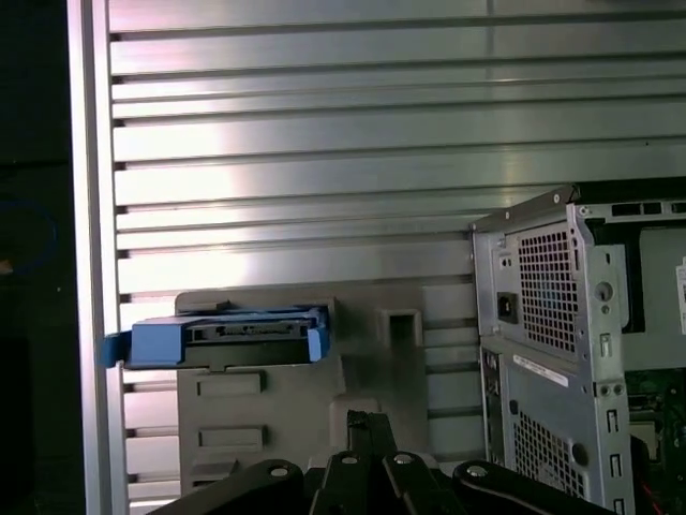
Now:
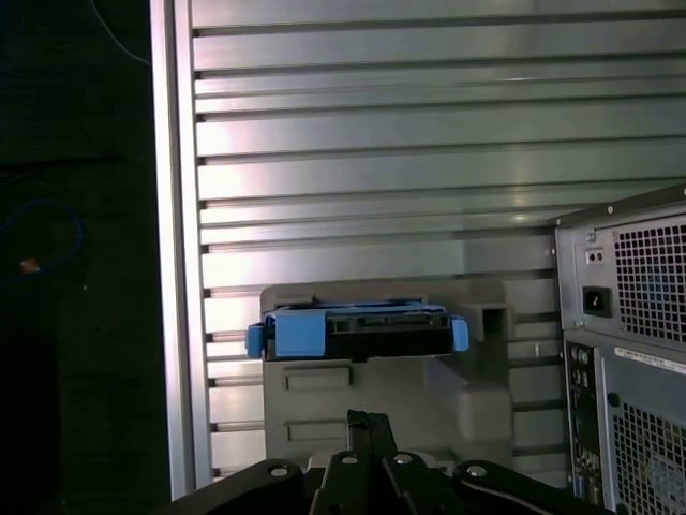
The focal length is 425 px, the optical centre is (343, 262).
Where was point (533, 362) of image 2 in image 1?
[453, 368]
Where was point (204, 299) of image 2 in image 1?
[120, 305]
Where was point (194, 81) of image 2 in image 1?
[111, 85]
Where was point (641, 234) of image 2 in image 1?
[536, 240]
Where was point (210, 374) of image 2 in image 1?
[125, 380]
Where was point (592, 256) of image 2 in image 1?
[504, 262]
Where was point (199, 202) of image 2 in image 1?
[117, 207]
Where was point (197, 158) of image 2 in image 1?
[115, 163]
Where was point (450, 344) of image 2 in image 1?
[308, 354]
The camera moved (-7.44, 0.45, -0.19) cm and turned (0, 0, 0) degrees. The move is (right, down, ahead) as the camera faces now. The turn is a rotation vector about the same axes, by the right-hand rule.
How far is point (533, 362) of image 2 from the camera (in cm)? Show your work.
Same point in image 1: (453, 368)
Lens distortion: small
Corrected for the turn = (453, 368) rotated by (0, 0, 0) degrees = (453, 368)
Disparity in x = 453 − 533 = -80 px
Pixels from centre = 453 − 343 = 110 px
Depth = (focal length × move right − pixels from centre × move ahead) / disparity = (425 × (-7.44) − 110 × (-0.19)) / (-80) = (-3162 − (-20.9)) / (-80) = -3141.1 / (-80) = 39.3 cm
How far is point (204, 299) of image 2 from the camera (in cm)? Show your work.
Same point in image 1: (120, 305)
Lens distortion: small
Corrected for the turn = (120, 305) rotated by (0, 0, 0) degrees = (120, 305)
Disparity in x = 120 − 204 = -84 px
Pixels from centre = 120 − 343 = -223 px
Depth = (focal length × move right − pixels from centre × move ahead) / disparity = (425 × (-7.44) − (-223) × (-0.19)) / (-84) = (-3162 − 42.37) / (-84) = -3204.37 / (-84) = 38.1 cm
